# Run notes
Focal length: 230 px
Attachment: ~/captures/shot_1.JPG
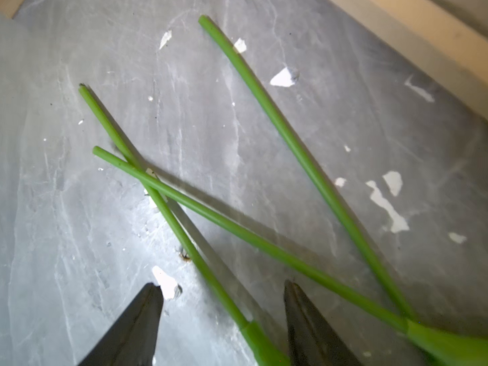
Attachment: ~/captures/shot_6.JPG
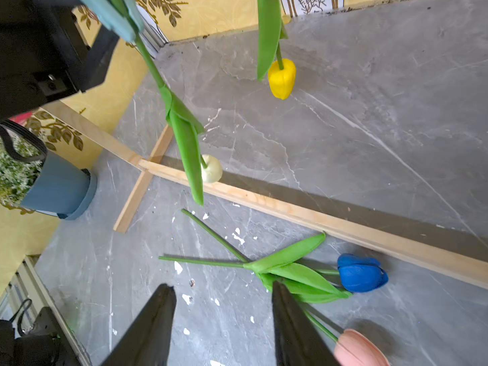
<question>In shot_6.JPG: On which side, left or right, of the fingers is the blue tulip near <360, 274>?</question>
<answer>right</answer>
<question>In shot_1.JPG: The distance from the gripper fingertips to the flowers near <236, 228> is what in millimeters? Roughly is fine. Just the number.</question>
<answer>28</answer>
